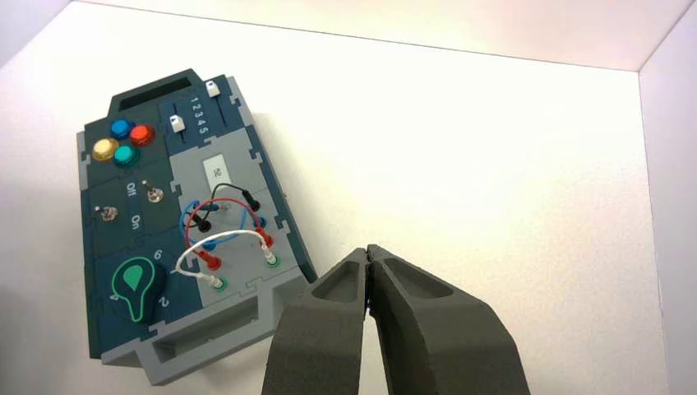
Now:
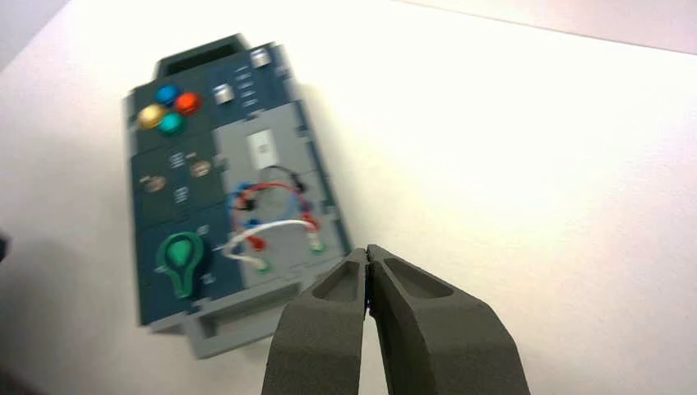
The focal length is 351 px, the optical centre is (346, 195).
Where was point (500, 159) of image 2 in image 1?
[445, 168]
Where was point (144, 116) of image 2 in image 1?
[97, 149]
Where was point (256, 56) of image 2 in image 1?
[210, 87]
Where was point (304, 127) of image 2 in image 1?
[256, 150]
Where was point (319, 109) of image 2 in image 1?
[273, 134]
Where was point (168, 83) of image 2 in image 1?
[122, 117]
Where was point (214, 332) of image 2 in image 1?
[171, 356]
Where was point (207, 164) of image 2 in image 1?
[161, 191]
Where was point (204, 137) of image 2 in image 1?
[158, 165]
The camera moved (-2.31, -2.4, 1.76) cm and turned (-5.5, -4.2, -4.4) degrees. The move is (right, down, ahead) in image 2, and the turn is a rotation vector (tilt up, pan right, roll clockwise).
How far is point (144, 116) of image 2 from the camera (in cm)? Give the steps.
Match in image 1: (97, 149)
Lens distortion: small
With the camera's turn undone = (97, 149) rotated by (5.5, 4.2, 4.4) degrees = (135, 100)
Parallax in y = 100 − 116 = -16 px
Pixels from centre = 100 − 195 = -95 px
Depth = (focal length × move down − pixels from centre × move ahead) / parallax = (351 × (-2.4) − (-95) × 1.76) / (-16) = (-842.4 − (-167.2)) / (-16) = -675.2 / (-16) = 42.2 cm
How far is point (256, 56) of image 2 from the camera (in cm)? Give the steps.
Match in image 1: (210, 87)
Lens distortion: small
With the camera's turn undone = (210, 87) rotated by (5.5, 4.2, 4.4) degrees = (244, 43)
Parallax in y = 43 − 56 = -13 px
Pixels from centre = 43 − 195 = -152 px
Depth = (focal length × move down − pixels from centre × move ahead) / parallax = (351 × (-2.4) − (-152) × 1.76) / (-13) = (-842.4 − (-267.52)) / (-13) = -574.88 / (-13) = 44.2 cm
